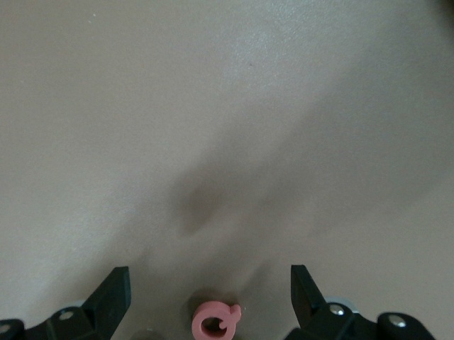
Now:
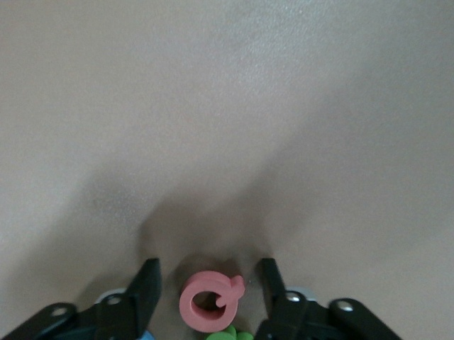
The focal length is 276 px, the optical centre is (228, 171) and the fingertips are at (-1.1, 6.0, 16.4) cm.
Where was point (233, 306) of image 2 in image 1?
[232, 328]
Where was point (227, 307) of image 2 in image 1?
[227, 328]
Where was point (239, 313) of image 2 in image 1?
[238, 333]
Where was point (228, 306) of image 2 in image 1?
[228, 328]
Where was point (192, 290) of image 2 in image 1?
[201, 316]
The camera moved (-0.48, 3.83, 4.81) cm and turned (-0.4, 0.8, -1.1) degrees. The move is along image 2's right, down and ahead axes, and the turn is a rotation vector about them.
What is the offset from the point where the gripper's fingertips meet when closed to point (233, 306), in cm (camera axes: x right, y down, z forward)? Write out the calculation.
In image 1: (232, 328)
Lens distortion: small, but the point shifts too little to triangulate reliably
Depth ≈ 15.1 cm
Right of the camera = (x - centre x) × depth / focal length = (233 - 228) × 15.1 / 276 = 0.3 cm
Down from the camera = (y - centre y) × depth / focal length = (306 - 171) × 15.1 / 276 = 7.4 cm
Offset = (right, down, depth) - fingertips = (0.3, 7.4, 15.1) - (-1.1, 6.0, 16.4) = (1.4, 1.4, -1.3) cm
Would the fingertips close on that exact spot? maybe
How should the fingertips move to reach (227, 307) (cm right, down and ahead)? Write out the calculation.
In image 1: (227, 328)
Lens distortion: small, but the point shifts too little to triangulate reliably
Depth ≈ 15.1 cm
Right of the camera = (x - centre x) × depth / focal length = (227 - 228) × 15.1 / 276 = -0.1 cm
Down from the camera = (y - centre y) × depth / focal length = (307 - 171) × 15.1 / 276 = 7.4 cm
Offset = (right, down, depth) - fingertips = (-0.1, 7.4, 15.1) - (-1.1, 6.0, 16.4) = (1.0, 1.4, -1.3) cm
Would the fingertips close on that exact spot? maybe
